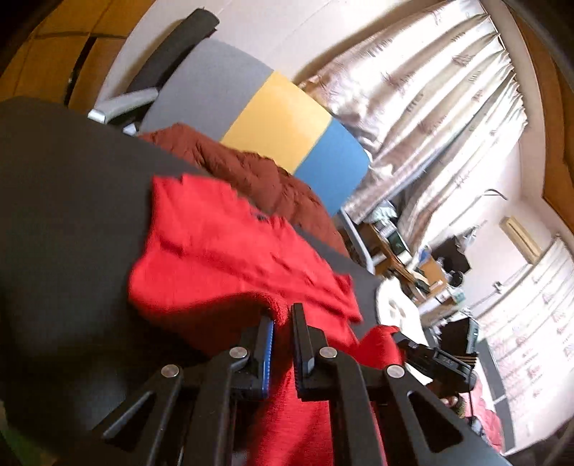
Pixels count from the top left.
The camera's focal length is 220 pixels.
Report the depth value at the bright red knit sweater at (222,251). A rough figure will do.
I'd say 31 cm.
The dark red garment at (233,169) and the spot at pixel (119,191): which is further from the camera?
The dark red garment at (233,169).
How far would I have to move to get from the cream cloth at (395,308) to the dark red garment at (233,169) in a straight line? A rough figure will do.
It comes to 72 cm.
